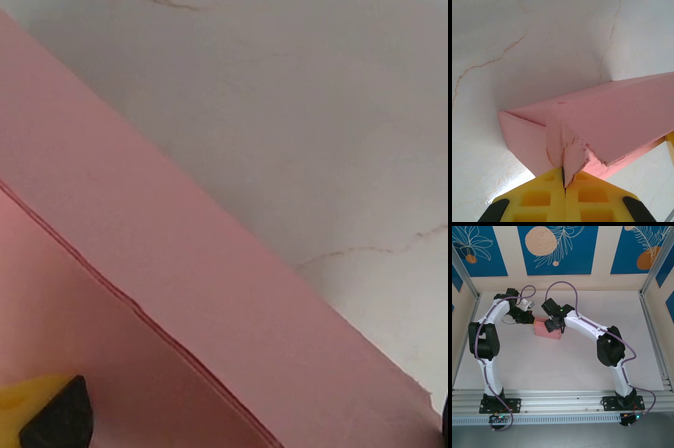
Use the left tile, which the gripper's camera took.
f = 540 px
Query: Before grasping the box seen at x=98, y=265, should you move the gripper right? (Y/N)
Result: N
